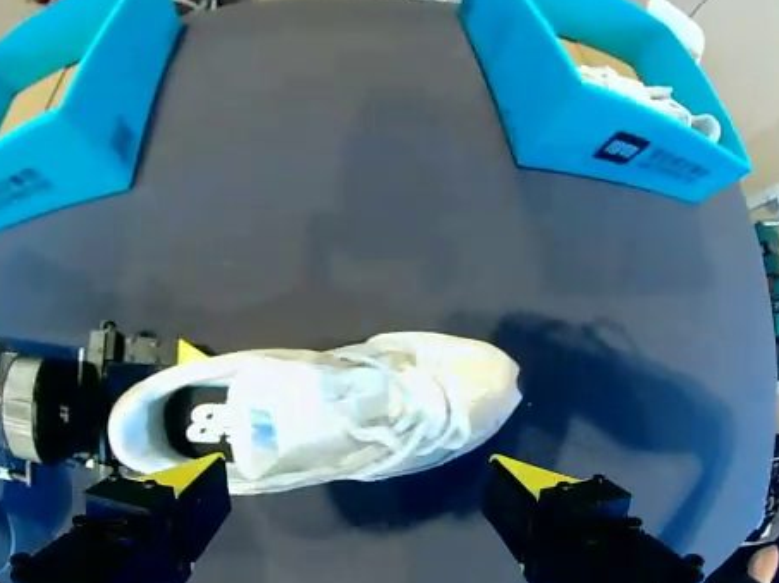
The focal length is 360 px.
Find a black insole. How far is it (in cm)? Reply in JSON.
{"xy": [193, 432], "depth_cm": 23.9}
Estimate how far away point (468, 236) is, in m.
0.318
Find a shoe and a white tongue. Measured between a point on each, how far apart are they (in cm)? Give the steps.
Shoe: at (396, 405), depth ≈ 20.8 cm
White tongue: at (289, 410), depth ≈ 19.4 cm
Gap across the image ≈ 6.0 cm
Depth gap = 20.8 − 19.4 = 1.4 cm
Distance = √(gap across the image² + depth gap²) = √(6.0² + 1.4²) = 6.2 cm
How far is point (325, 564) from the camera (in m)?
0.273
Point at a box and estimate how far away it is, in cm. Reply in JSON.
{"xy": [571, 126], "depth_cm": 25.2}
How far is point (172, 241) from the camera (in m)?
0.300
